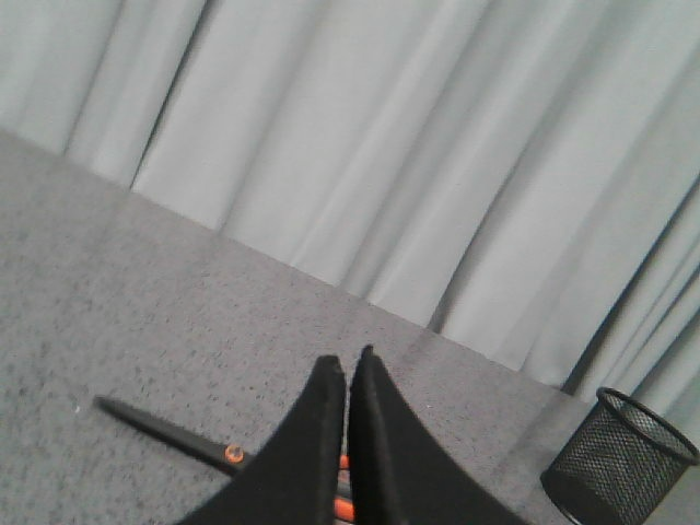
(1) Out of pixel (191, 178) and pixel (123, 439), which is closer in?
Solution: Pixel (123, 439).
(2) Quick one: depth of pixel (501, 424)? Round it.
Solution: Roughly 55 cm.
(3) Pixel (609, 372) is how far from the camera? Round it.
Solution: Roughly 76 cm.
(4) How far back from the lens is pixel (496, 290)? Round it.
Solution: Roughly 69 cm.
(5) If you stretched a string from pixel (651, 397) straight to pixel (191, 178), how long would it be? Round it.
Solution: Roughly 72 cm.
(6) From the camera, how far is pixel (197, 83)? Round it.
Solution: Roughly 56 cm.
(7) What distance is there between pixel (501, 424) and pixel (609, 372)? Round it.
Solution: Roughly 30 cm.
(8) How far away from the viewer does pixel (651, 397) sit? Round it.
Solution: Roughly 80 cm.
